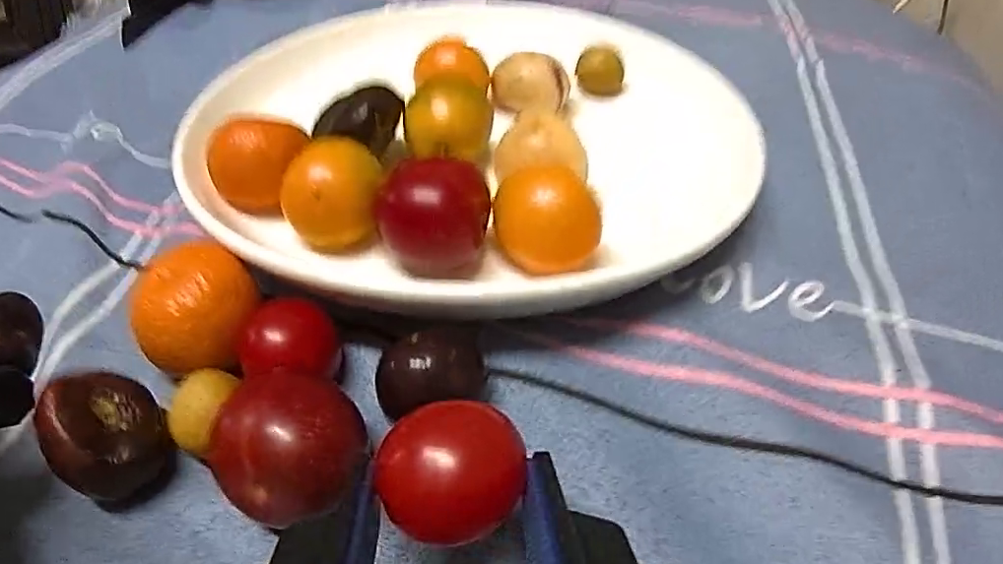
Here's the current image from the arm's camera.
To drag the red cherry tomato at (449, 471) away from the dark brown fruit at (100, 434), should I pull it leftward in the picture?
no
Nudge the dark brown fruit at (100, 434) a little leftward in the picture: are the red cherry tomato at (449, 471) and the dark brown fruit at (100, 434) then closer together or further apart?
further apart
